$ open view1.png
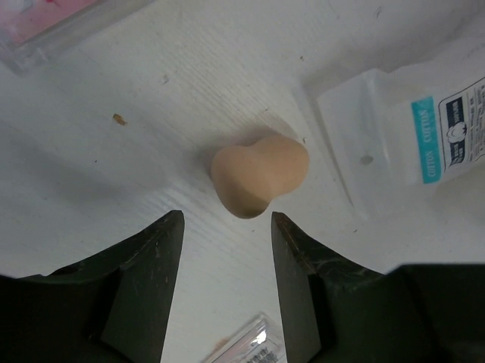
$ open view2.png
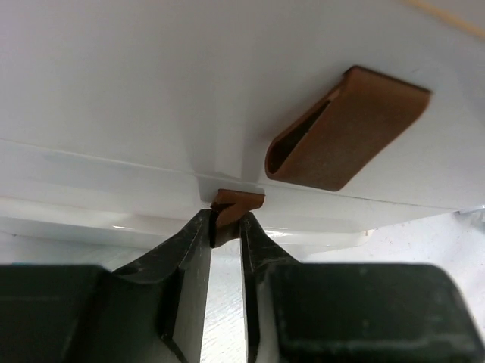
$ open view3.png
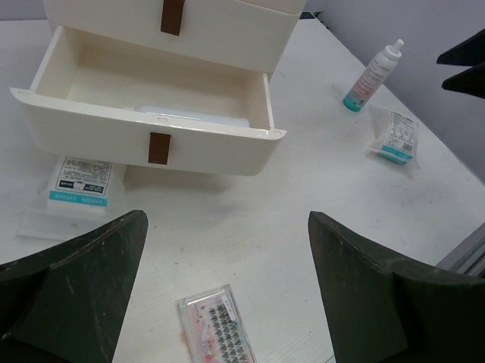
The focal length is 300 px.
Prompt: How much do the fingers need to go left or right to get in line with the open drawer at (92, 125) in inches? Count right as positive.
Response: -5.3

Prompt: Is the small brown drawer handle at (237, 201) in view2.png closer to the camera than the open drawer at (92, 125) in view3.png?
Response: Yes.

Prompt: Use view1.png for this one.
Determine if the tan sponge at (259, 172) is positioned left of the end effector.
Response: No.

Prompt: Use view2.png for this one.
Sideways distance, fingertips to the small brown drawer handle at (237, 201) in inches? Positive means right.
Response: 0.2

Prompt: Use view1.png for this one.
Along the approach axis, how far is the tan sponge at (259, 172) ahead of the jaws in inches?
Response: 0.5

